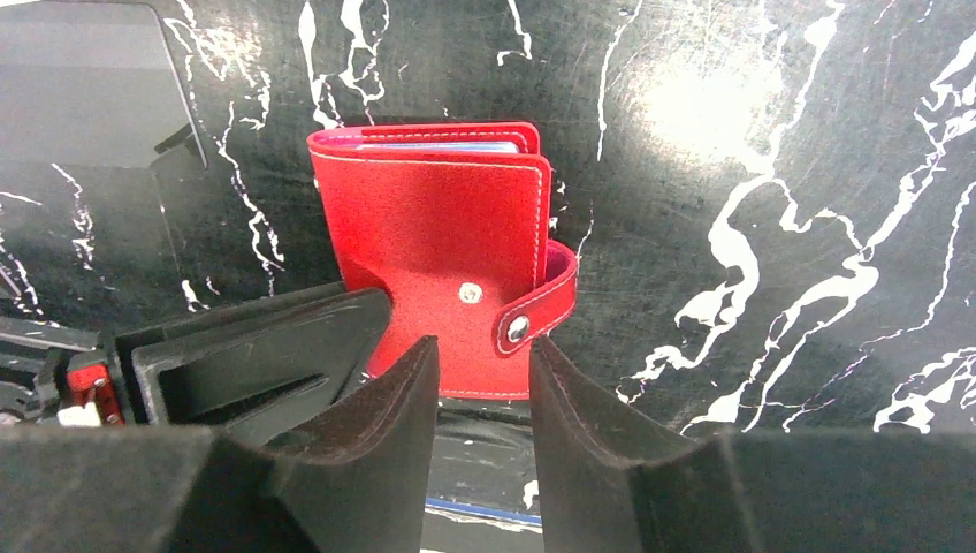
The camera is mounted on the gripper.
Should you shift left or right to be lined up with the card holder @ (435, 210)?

Left

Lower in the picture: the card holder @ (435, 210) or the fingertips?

The fingertips

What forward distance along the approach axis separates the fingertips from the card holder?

33 mm

